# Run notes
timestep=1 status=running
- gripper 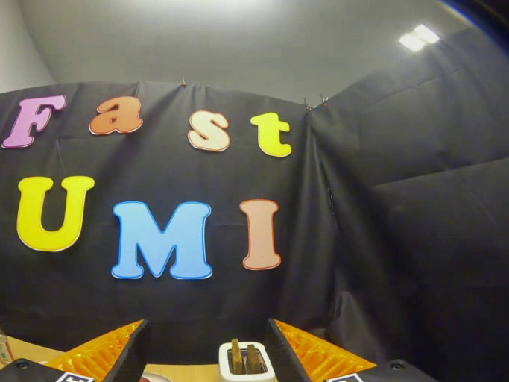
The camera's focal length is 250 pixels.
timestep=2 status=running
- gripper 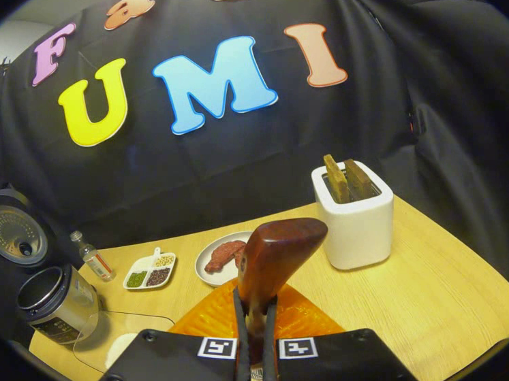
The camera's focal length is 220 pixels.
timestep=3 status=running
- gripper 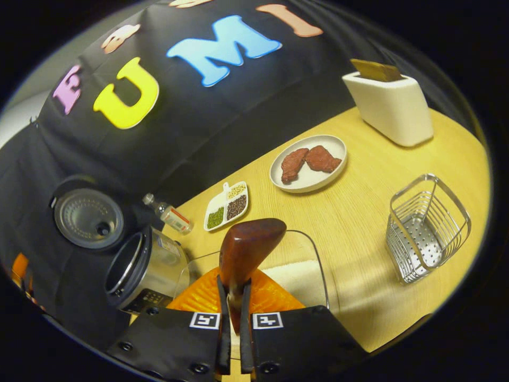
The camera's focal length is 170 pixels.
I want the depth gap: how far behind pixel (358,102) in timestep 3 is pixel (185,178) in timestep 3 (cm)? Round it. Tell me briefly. 37 centimetres more distance.
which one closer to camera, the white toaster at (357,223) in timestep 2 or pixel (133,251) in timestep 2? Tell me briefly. It looks like the white toaster at (357,223) in timestep 2 is nearer.
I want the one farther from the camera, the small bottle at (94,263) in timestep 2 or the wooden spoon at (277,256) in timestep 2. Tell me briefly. The small bottle is further away.
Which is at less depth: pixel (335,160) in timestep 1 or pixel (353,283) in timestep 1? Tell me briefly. That would be pixel (353,283) in timestep 1.
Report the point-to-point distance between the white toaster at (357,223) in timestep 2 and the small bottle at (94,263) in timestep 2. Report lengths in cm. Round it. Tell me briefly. Around 68 centimetres, point to point.
